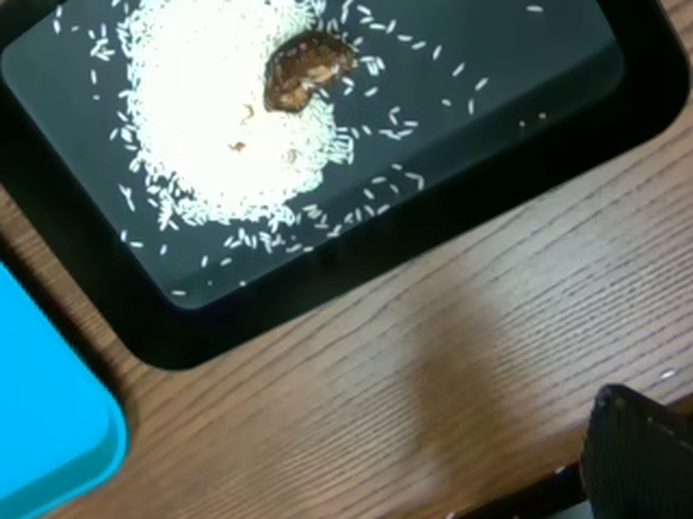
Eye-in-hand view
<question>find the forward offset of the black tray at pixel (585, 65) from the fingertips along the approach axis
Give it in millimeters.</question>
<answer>222 mm</answer>
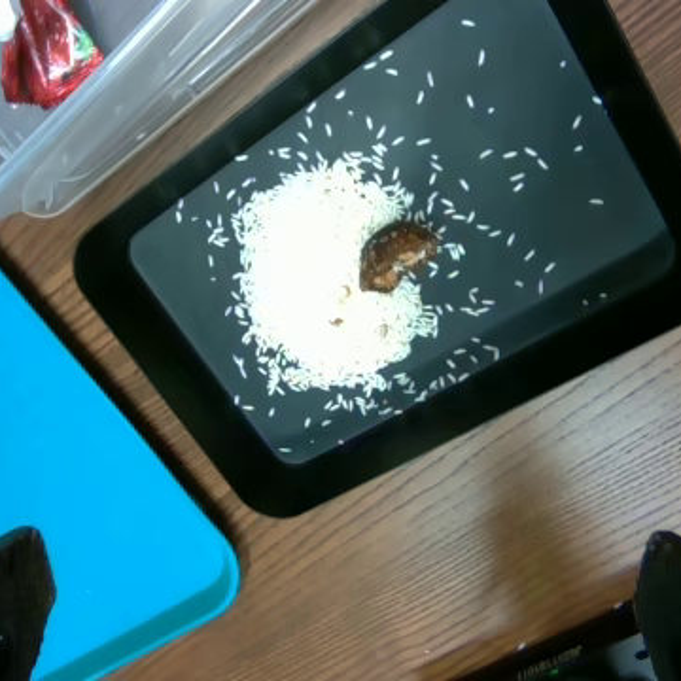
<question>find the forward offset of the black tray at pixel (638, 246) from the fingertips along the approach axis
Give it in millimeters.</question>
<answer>222 mm</answer>
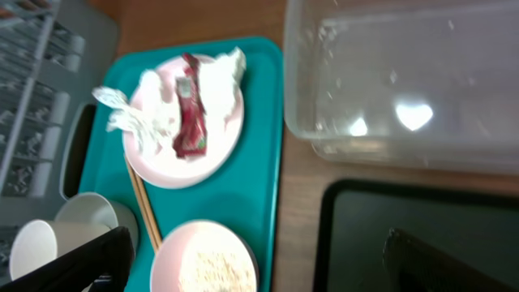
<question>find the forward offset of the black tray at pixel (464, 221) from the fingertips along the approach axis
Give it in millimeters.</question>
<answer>121 mm</answer>
